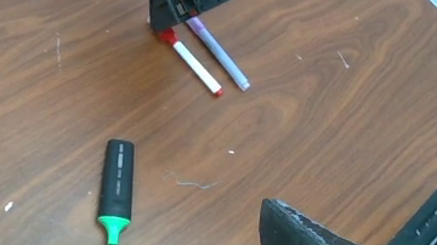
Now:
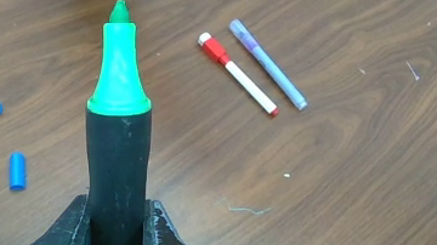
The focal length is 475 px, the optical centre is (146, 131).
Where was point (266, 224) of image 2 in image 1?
[212, 198]
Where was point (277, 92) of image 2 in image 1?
[222, 73]
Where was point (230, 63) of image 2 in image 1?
[177, 43]
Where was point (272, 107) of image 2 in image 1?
[217, 87]
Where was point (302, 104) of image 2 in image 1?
[246, 86]
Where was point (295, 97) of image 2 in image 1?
[239, 78]
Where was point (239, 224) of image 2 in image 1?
[187, 198]
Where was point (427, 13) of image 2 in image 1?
[356, 8]
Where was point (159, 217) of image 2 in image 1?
on the gripper
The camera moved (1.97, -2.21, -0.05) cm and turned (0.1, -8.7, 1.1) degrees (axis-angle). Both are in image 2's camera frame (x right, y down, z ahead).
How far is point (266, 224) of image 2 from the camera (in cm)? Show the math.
Same point in image 1: (212, 198)
Lens distortion: small
Without the rotation = (212, 198) rotated by (-0.1, 8.7, -1.1) degrees = (289, 199)
Parallax in y = 199 − 224 = -25 px
Pixels from centre = 199 − 131 = 68 px
Depth = (focal length × move down − pixels from centre × move ahead) ÷ parallax = (475 × (-2.21) − 68 × (-0.05)) ÷ (-25) = (-1049.75 − (-3.4)) ÷ (-25) = -1046.35 ÷ (-25) = 41.9 cm
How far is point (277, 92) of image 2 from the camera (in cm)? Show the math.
Same point in image 1: (222, 73)
Lens distortion: small
Without the rotation = (222, 73) rotated by (-0.1, 8.7, -1.1) degrees = (297, 70)
Parallax in y = 70 − 92 = -22 px
Pixels from centre = 70 − 131 = -61 px
Depth = (focal length × move down − pixels from centre × move ahead) ÷ parallax = (475 × (-2.21) − (-61) × (-0.05)) ÷ (-22) = (-1049.75 − 3.05) ÷ (-22) = -1052.8 ÷ (-22) = 47.9 cm
